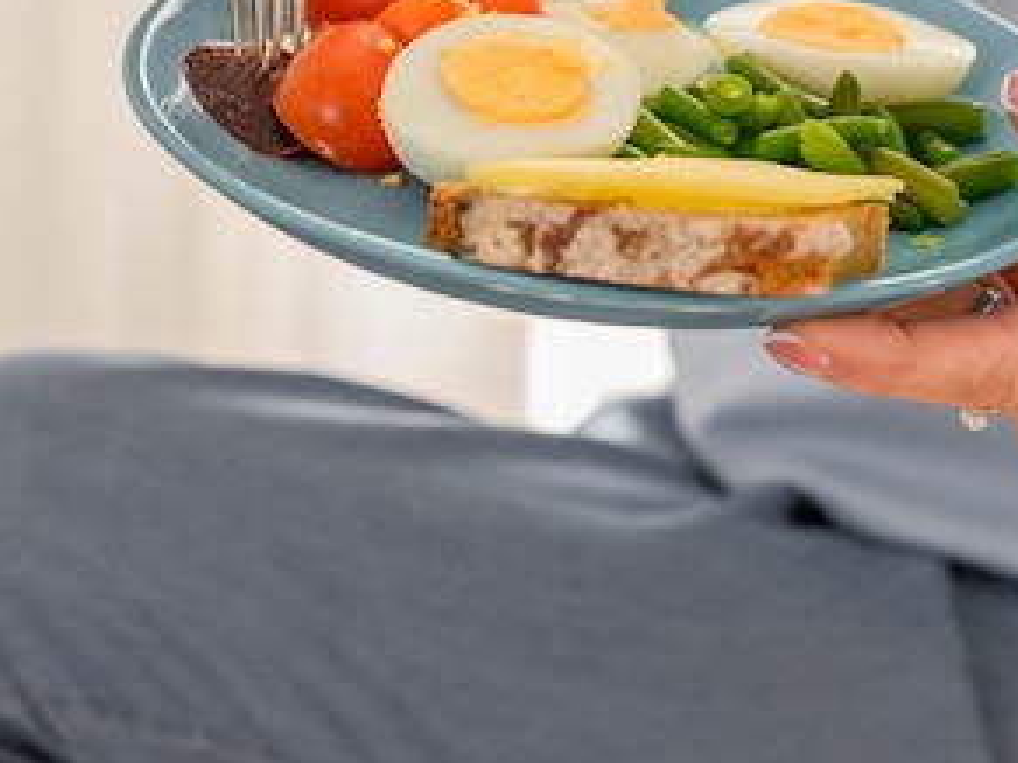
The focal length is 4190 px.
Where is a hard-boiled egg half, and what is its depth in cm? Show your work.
Position in the image: (844, 47)
Edges: (708, 22), (970, 64)
Span in the image = sqrt((970 - 708)^2 + (64 - 22)^2) = 265 px
Actual span ≈ 5.8 cm
Depth = focal length * actual span / span in the image = 4190 * 5.8 / 265 = 91.7 cm
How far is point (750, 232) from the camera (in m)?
0.806
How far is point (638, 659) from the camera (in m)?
0.973
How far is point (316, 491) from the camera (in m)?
1.007
